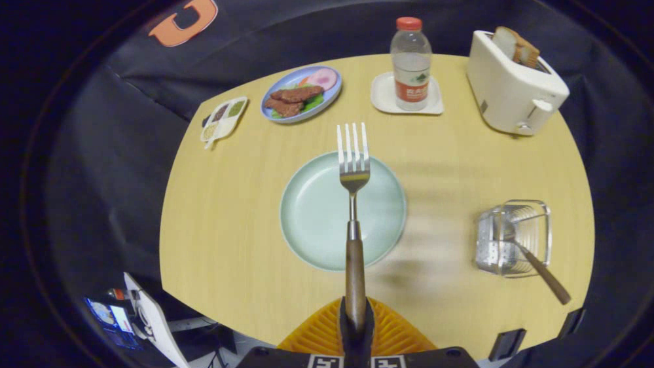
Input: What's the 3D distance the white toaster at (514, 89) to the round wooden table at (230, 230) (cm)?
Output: ~58.5 cm
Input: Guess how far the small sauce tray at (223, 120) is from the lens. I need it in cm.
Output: ~54.1 cm
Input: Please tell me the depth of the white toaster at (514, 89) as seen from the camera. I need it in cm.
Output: ~17.5 cm
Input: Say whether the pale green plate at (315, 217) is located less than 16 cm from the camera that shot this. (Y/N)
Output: N
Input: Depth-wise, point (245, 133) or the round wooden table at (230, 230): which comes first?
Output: the round wooden table at (230, 230)
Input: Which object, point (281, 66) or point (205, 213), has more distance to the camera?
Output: point (281, 66)
